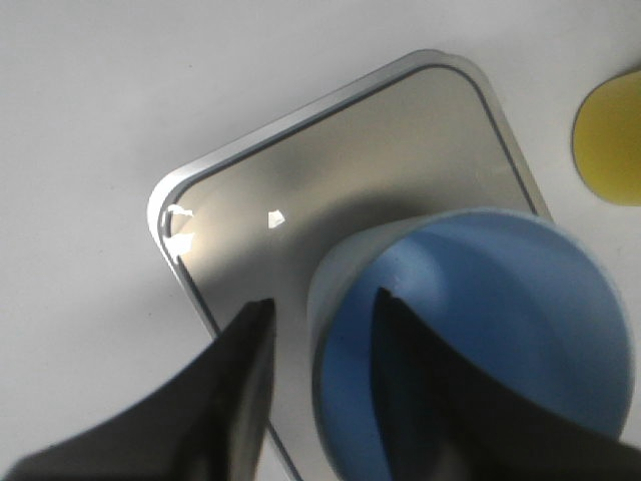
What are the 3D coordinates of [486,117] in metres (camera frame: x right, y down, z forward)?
(0.065, -0.039, 0.193)

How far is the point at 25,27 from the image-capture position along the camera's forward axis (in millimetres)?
195

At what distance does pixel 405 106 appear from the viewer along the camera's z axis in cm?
18.8

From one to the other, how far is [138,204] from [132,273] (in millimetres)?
29

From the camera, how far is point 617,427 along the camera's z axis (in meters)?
0.120

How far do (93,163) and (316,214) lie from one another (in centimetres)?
9.6

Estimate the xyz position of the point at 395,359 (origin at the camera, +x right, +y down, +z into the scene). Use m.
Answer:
(0.016, 0.030, 0.104)

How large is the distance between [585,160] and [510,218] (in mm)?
128

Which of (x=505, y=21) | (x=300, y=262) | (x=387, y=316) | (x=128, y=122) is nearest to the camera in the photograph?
(x=387, y=316)

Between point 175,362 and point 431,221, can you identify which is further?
point 175,362

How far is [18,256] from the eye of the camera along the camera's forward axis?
198mm

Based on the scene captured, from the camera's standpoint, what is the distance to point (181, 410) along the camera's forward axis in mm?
71

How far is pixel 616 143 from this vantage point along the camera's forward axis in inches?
8.49

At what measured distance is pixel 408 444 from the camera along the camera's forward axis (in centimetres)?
9.2

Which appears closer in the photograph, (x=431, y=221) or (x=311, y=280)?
(x=431, y=221)

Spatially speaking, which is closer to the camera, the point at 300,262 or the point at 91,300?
the point at 300,262

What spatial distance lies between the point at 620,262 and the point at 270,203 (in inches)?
7.10

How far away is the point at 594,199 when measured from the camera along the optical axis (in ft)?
0.785

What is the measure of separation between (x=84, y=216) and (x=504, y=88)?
192 mm

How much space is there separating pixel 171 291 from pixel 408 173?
11.0 cm

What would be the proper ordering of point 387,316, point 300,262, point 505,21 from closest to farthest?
point 387,316 < point 300,262 < point 505,21

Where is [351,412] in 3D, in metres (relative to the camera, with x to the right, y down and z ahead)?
(0.009, 0.059, 0.150)

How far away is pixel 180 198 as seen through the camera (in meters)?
0.173
